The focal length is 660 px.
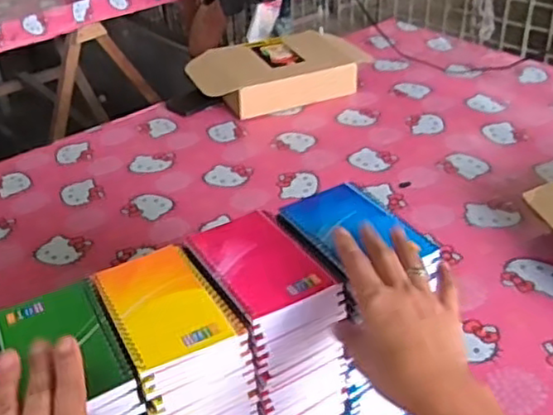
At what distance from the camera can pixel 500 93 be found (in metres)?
1.434

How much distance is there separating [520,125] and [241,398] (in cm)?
96.5

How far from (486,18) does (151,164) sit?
0.936m

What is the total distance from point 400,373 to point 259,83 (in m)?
1.011

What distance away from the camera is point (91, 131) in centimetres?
139.4

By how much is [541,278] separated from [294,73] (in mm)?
690

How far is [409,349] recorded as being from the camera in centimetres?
46.1

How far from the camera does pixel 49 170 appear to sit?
1.265 m

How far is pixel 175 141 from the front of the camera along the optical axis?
133.8 cm

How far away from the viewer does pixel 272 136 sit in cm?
132.6

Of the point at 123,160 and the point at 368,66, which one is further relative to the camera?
the point at 368,66

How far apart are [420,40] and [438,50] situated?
0.087 m

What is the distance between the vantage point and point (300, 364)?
0.588 m

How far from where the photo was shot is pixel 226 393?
54.5 cm

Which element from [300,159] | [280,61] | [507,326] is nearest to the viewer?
[507,326]

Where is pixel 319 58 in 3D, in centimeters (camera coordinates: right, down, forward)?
(9.3, -32.5, 144.2)

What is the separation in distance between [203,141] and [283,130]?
165 millimetres

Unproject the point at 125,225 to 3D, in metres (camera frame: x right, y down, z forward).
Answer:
(-0.253, 0.029, 1.094)

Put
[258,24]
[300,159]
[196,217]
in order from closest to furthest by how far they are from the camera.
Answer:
[196,217]
[300,159]
[258,24]

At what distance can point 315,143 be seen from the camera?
129.1 centimetres

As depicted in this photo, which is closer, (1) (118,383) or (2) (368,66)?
(1) (118,383)

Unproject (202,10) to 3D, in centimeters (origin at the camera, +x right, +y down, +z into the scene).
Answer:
(-26.9, -71.5, 236.2)
